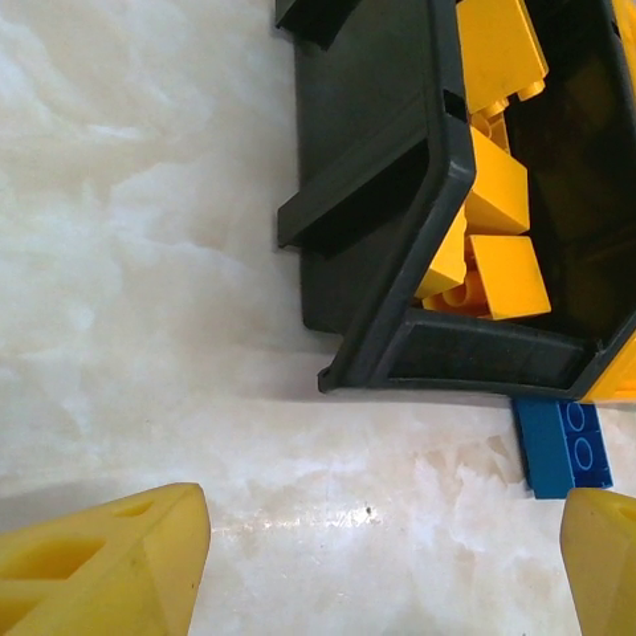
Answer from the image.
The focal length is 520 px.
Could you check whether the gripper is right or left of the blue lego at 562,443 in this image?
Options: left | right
left
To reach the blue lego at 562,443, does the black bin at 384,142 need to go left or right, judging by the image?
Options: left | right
right
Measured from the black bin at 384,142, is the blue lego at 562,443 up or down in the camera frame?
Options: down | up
down
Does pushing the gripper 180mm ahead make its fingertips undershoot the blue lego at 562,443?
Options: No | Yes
No
